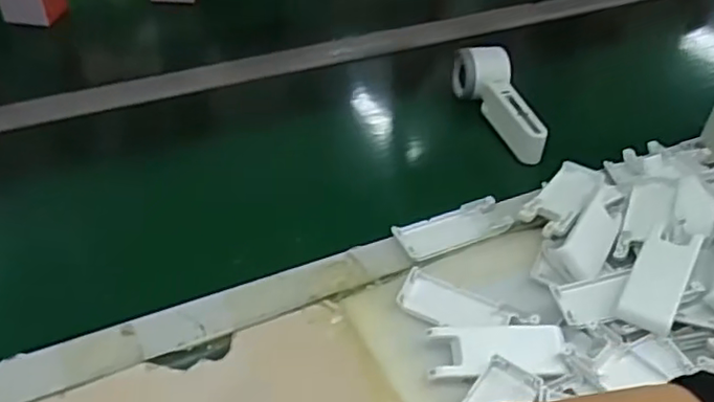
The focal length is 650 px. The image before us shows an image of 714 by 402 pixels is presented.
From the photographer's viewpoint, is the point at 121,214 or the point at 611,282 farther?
the point at 121,214

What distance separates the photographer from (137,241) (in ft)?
3.619

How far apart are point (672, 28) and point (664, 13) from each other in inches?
1.53

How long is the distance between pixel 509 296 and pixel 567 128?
4.094 ft

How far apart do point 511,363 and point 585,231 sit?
0.473 feet

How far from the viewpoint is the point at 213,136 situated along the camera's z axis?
3.622ft

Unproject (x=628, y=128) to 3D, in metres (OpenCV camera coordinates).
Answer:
(0.660, -0.177, 1.570)

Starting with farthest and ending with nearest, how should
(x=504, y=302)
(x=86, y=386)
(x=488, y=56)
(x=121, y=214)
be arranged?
(x=121, y=214), (x=488, y=56), (x=504, y=302), (x=86, y=386)

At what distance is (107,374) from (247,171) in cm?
71.0

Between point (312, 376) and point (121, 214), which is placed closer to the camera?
point (312, 376)

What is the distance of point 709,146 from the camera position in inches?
25.89

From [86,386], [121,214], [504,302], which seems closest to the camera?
[86,386]

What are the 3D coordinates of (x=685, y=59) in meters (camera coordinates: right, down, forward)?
(0.720, -0.311, 1.419)

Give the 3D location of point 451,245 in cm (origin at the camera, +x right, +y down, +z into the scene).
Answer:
(8.2, 3.9, 56.0)

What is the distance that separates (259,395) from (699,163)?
0.468 meters

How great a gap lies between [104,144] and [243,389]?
0.685m

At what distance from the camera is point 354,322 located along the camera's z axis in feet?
1.630

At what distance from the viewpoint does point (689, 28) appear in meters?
1.388

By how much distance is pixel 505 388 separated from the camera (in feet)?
1.442

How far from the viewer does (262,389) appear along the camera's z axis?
45.9cm

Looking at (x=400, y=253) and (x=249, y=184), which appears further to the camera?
(x=249, y=184)

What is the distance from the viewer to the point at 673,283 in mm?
478

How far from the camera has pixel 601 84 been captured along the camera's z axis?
5.128 ft
